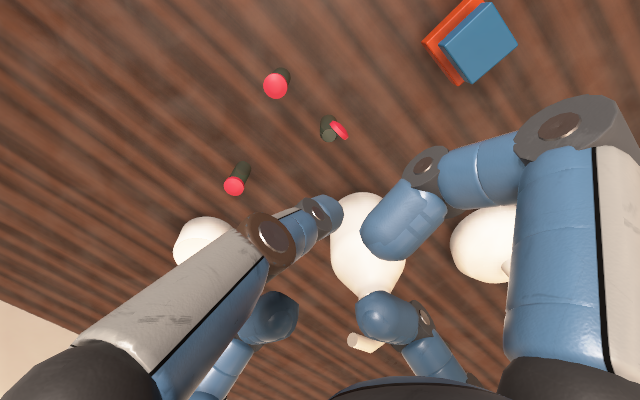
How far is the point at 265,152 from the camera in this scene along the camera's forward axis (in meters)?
0.416

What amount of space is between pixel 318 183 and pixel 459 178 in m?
0.350

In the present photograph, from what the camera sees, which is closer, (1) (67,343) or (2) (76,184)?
(2) (76,184)

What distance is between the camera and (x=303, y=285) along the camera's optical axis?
55.1 cm

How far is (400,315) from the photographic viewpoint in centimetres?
13.6

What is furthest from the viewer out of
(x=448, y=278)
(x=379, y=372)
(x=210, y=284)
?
(x=379, y=372)

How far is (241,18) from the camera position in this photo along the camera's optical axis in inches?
13.14

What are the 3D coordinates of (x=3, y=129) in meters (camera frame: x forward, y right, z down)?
(0.404, -0.421, -0.094)

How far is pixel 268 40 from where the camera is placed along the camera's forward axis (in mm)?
345

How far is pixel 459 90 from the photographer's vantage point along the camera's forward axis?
1.215 ft

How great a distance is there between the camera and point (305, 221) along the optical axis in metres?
0.125

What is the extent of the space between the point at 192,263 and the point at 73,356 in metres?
0.030

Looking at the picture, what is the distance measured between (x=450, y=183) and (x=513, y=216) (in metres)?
0.405

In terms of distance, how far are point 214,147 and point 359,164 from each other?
0.200m

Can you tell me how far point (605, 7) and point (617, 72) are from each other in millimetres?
79

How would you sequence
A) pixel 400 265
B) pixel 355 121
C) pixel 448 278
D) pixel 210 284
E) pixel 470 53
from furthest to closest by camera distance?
pixel 448 278
pixel 355 121
pixel 400 265
pixel 470 53
pixel 210 284

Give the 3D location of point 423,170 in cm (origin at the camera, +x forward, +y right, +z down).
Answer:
(10.7, 3.6, -1.0)

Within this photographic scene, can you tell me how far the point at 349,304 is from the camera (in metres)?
0.576

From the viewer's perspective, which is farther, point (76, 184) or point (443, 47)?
point (76, 184)

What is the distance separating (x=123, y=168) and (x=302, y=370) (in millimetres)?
563

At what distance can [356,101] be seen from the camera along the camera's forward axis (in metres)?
0.379

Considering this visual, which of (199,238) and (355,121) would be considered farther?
(199,238)

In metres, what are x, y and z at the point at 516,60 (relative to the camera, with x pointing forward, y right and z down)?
(0.352, 0.228, -0.162)
